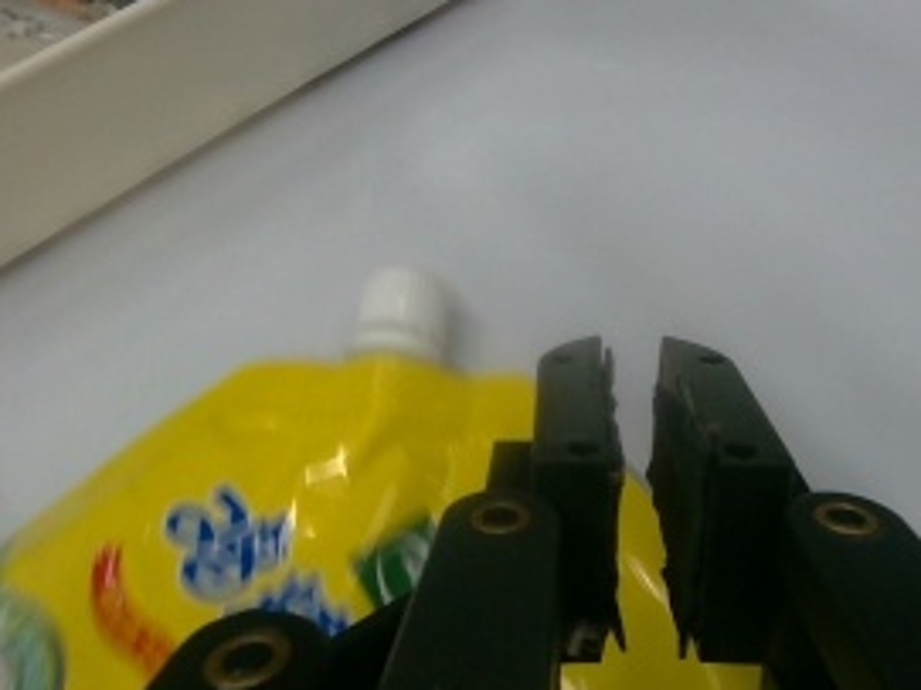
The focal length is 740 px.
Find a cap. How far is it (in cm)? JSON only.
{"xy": [399, 311], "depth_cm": 16.7}
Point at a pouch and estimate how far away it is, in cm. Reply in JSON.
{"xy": [276, 525], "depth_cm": 13.6}
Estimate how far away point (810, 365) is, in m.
0.167
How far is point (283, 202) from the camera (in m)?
0.194
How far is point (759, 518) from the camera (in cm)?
7.5
